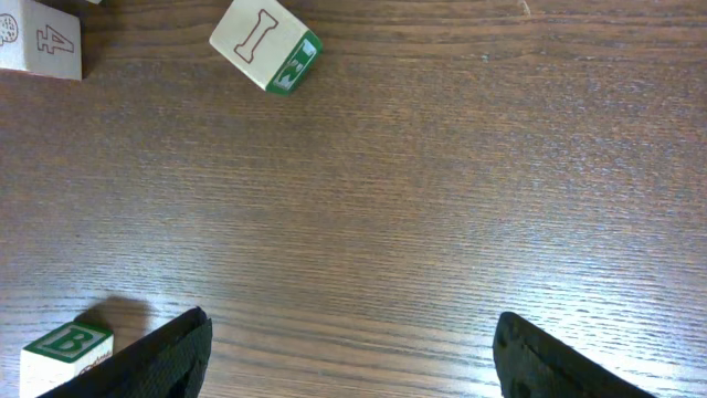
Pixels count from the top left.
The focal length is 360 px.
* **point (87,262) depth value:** 8.1 inches
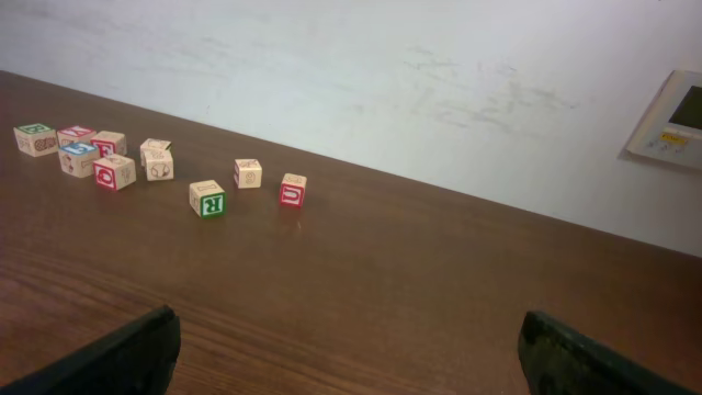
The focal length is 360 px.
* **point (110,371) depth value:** 2.7 inches
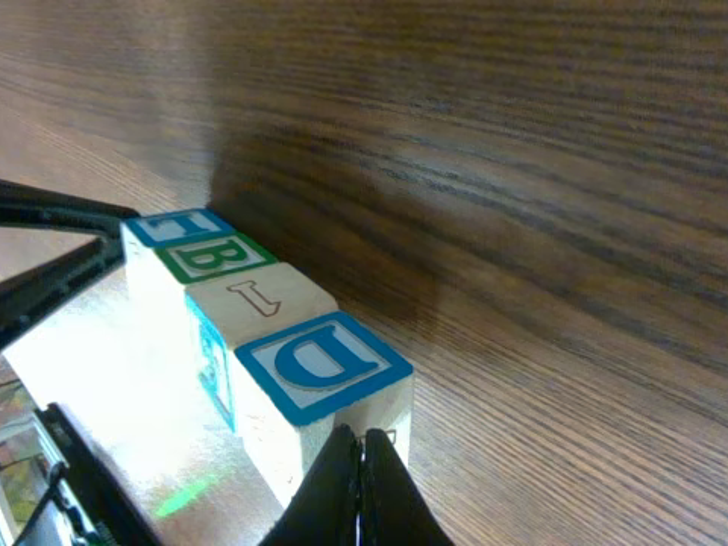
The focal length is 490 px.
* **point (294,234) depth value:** 6.0 inches
